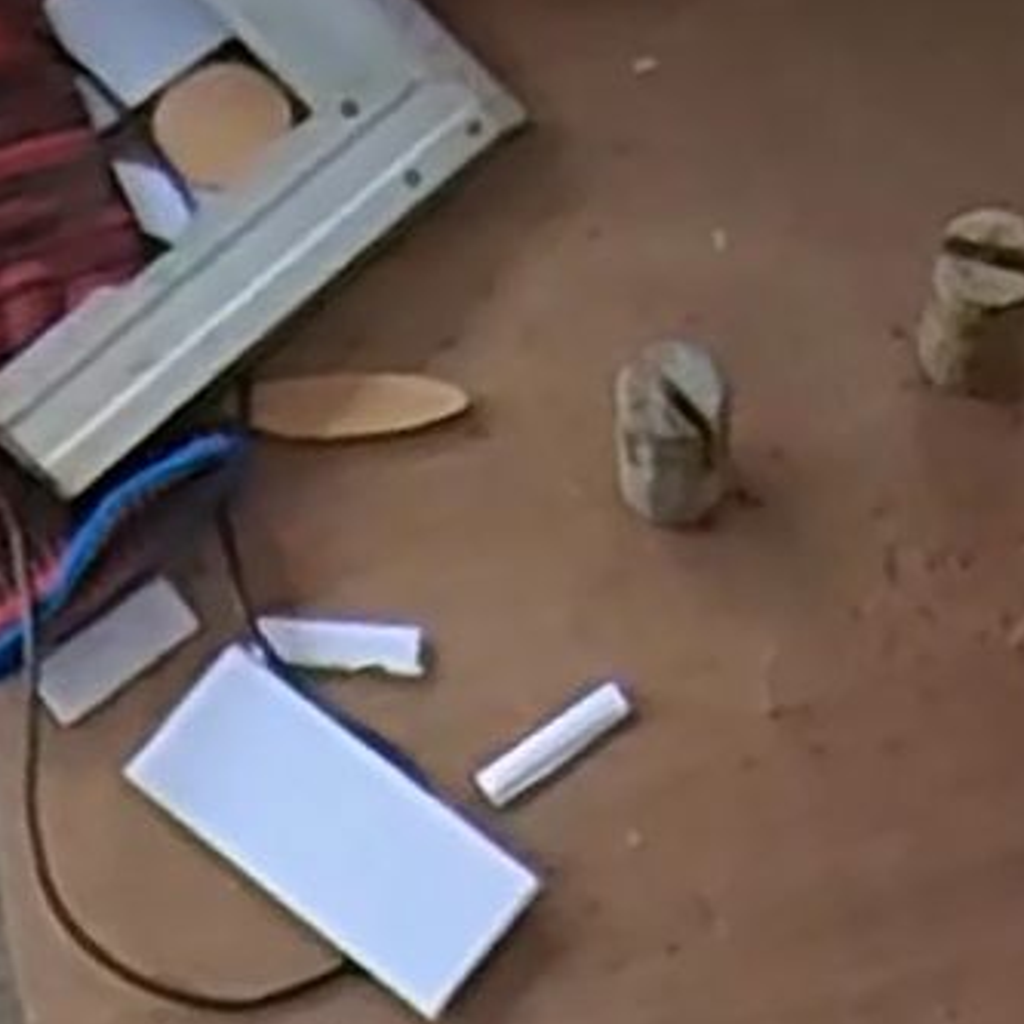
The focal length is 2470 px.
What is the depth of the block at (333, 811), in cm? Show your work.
Opposite edges: (175, 705), (488, 958)
Real size ≈ 9.1 cm
Size in the image = √((488 − 175)² + (958 − 705)²) = 402 px
Depth = focal length × real size ÷ size in the image = 2470 × 9.1 ÷ 402 = 55.9 cm
